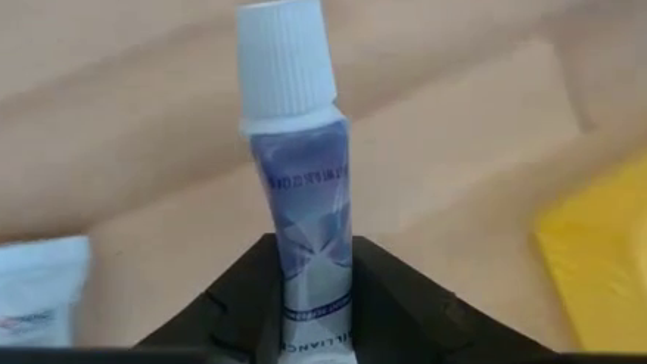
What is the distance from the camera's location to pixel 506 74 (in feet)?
0.604

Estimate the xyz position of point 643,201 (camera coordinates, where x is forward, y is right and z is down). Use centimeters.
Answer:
(14.8, 9.2, 0.5)

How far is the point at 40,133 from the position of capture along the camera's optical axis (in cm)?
13.9

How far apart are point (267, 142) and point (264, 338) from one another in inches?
1.26

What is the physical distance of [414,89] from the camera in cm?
17.4

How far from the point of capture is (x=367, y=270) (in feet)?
0.290

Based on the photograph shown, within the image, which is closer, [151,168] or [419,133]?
[151,168]

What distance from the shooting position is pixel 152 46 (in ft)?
0.482

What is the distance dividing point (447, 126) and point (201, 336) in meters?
0.139

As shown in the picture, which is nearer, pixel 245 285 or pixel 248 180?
pixel 245 285

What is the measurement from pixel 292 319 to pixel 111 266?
0.087 metres

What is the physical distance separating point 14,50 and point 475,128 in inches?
6.22

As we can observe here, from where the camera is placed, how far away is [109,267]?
149 mm

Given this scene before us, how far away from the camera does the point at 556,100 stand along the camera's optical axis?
19.1cm

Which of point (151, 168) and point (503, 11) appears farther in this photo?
point (503, 11)

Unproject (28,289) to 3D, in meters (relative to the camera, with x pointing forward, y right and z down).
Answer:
(0.131, -0.086, 0.031)

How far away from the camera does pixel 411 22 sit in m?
0.172

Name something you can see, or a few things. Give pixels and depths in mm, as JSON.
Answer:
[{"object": "small white tube", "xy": [302, 183], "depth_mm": 83}]
